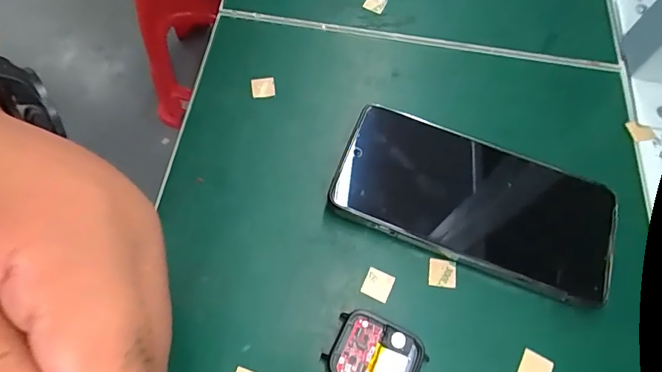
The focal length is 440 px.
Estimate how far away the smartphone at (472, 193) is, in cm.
26.4
